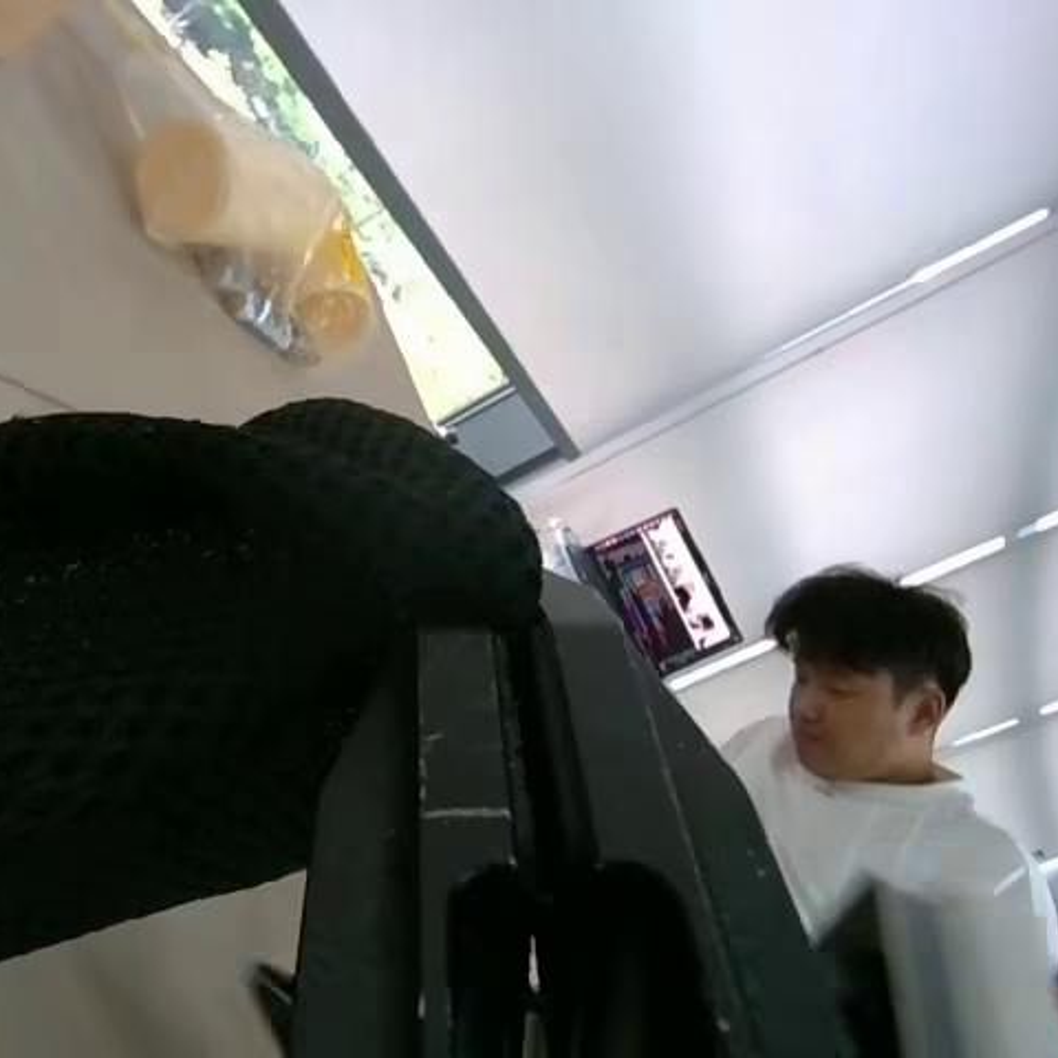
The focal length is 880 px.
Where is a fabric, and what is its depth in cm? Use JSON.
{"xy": [38, 677], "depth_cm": 9.9}
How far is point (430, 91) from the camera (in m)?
0.829
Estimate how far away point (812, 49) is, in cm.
92.1
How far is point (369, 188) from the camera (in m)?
0.907
